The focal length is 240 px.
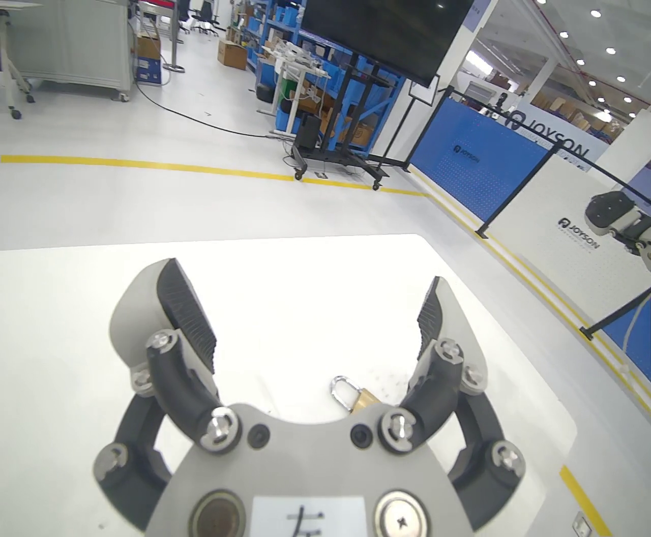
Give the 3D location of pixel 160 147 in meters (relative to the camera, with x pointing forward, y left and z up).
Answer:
(1.877, 1.242, 0.960)

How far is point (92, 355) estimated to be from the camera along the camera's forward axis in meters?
0.261

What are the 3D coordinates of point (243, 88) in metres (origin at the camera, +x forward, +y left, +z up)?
(3.915, 1.211, 2.986)

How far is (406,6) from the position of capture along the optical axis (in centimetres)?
160.7

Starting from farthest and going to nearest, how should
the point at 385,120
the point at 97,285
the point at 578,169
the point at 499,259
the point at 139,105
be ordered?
the point at 385,120 > the point at 499,259 > the point at 139,105 > the point at 578,169 > the point at 97,285

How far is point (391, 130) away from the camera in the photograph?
3.068m

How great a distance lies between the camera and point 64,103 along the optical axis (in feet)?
6.064

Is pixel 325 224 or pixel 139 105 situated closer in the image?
pixel 325 224

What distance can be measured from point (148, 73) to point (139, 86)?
36.3cm

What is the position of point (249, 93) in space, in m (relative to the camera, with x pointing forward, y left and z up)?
(3.814, 1.069, 2.818)

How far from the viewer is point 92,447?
21.2 cm

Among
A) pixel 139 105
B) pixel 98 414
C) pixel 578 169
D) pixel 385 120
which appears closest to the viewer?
pixel 98 414

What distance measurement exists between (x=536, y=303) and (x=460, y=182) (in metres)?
1.600

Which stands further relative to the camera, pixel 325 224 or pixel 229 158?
pixel 229 158

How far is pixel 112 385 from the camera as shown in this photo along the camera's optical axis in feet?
0.825

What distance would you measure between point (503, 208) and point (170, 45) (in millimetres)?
6060

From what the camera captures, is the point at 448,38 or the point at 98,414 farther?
the point at 448,38

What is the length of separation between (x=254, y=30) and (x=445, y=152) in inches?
214.10

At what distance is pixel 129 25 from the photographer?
197.2cm

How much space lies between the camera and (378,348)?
412mm

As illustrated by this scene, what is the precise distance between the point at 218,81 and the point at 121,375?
4831mm

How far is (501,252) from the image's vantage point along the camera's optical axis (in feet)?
8.934

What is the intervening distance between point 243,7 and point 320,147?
634.2 cm
